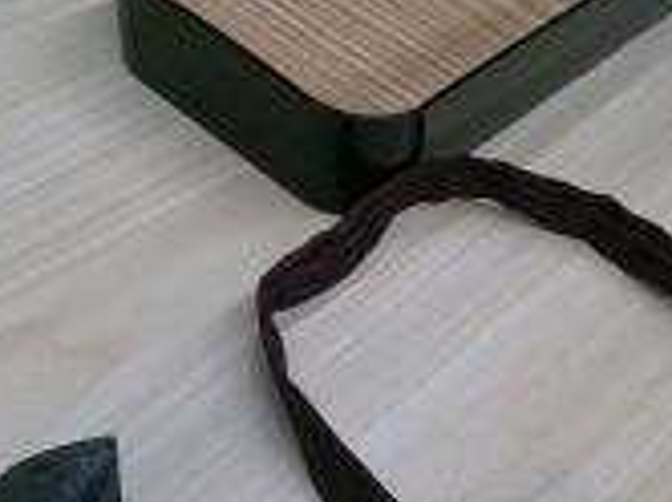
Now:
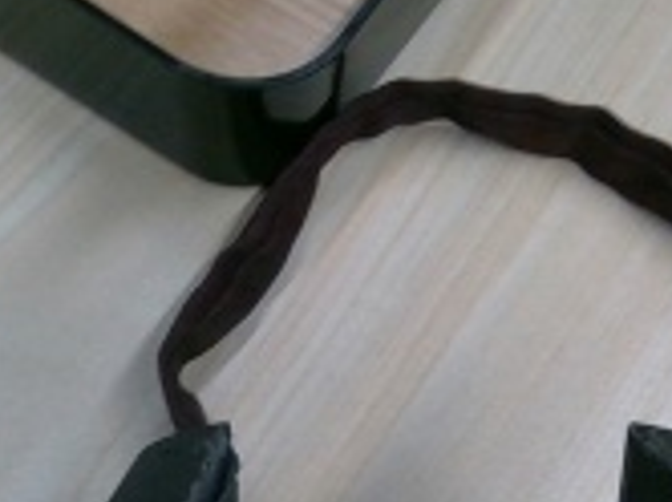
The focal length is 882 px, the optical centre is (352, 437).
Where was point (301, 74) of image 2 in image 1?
[387, 120]
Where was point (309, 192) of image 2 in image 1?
[385, 222]
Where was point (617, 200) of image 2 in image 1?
[618, 270]
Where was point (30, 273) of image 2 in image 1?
[173, 239]
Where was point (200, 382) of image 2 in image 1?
[285, 324]
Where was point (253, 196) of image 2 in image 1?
[343, 221]
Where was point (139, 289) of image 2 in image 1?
[249, 262]
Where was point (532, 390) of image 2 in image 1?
[537, 378]
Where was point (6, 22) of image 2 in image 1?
[195, 85]
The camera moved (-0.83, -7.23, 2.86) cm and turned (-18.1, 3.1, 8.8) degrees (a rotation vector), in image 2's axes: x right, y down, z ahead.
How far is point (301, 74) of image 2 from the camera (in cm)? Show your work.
Same point in image 1: (387, 120)
Lens distortion: small
Without the rotation = (387, 120) rotated by (18.1, -3.1, -8.8) degrees = (258, -246)
Parallax in y = -246 − 74 = -320 px
Pixels from centre = -246 − 437 = -683 px
Depth = (focal length × move down − pixels from centre × move ahead) / parallax = (882 × (-7.23) − (-683) × 2.86) / (-320) = (-6376.86 − (-1953.38)) / (-320) = -4423.48 / (-320) = 13.8 cm
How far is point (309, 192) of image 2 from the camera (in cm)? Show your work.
Same point in image 1: (385, 222)
Lens distortion: small
Without the rotation = (385, 222) rotated by (18.1, -3.1, -8.8) degrees = (277, -108)
Parallax in y = -108 − 192 = -300 px
Pixels from centre = -108 − 437 = -545 px
Depth = (focal length × move down − pixels from centre × move ahead) / parallax = (882 × (-7.23) − (-545) × 2.86) / (-300) = (-6376.86 − (-1558.7)) / (-300) = -4818.16 / (-300) = 16.1 cm
